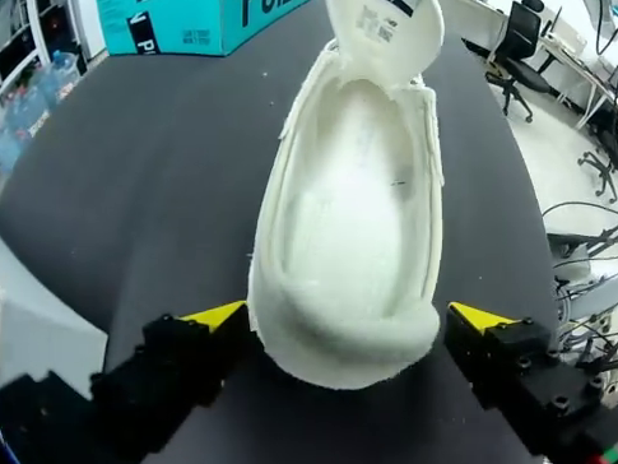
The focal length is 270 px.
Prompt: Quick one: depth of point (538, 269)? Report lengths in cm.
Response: ~19.3 centimeters

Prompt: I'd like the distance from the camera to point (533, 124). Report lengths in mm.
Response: ~1603 millimeters

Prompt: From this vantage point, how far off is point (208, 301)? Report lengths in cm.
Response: ~16.5 centimeters

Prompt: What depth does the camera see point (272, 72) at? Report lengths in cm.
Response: ~28.0 centimeters

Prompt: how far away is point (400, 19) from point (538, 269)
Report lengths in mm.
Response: ~254 millimeters

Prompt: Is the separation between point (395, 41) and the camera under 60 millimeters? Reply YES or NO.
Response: NO

